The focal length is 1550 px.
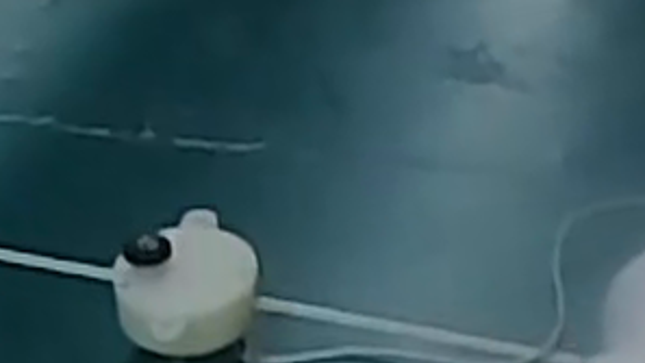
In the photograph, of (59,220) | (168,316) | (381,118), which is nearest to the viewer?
(168,316)

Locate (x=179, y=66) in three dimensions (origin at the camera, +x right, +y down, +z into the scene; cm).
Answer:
(-4.4, -3.5, 47.5)

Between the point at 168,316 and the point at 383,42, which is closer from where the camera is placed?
the point at 168,316

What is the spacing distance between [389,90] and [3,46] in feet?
0.396

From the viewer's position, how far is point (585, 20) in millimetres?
503

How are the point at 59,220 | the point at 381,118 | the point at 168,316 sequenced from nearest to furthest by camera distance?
the point at 168,316 < the point at 59,220 < the point at 381,118

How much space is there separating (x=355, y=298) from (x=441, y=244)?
0.034m

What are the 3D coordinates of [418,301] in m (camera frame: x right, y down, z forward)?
(0.023, 0.029, 0.383)

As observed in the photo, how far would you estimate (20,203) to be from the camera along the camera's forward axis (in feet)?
1.336

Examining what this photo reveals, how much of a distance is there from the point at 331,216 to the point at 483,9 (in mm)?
130

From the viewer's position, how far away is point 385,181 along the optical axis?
424 millimetres

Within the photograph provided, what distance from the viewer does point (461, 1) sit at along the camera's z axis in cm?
51.2

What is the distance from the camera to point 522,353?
1.206ft

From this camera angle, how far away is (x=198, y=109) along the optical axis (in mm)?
450

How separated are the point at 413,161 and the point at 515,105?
44 millimetres

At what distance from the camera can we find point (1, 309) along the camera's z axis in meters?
0.377

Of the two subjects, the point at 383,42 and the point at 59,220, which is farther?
the point at 383,42

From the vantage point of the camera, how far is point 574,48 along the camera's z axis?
0.489 meters

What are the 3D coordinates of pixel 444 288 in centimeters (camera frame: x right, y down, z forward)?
(3.0, 2.6, 38.6)

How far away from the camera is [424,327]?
1.228 ft

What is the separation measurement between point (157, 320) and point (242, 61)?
165mm

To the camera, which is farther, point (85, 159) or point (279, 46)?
point (279, 46)
